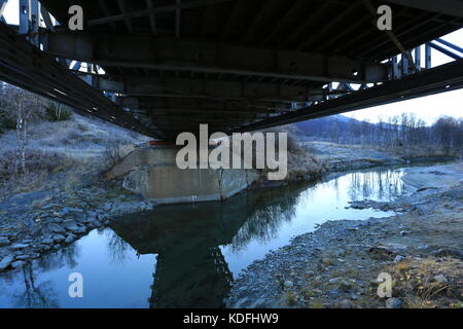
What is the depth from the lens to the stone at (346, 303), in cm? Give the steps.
Opposite edges: (338, 304), (352, 304)
Physical size across the view ≈ 26.4 cm
Size in pixels = 352 - 338 = 14 px
Focal length ≈ 240 px
Distance = focal length * physical size / size in pixels = 240 * 26.4 / 14 = 452.6 cm
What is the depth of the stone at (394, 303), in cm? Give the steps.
Opposite edges: (385, 303), (403, 303)
Physical size across the view ≈ 30.7 cm
Size in pixels = 403 - 385 = 18 px
Distance = focal length * physical size / size in pixels = 240 * 30.7 / 18 = 409.3 cm
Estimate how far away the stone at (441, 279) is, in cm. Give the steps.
Opposite edges: (433, 277), (448, 280)
Physical size across the view ≈ 27.0 cm
Size in pixels = sqrt((448 - 433)^2 + (280 - 277)^2) = 15 px
Distance = focal length * physical size / size in pixels = 240 * 27.0 / 15 = 432.0 cm
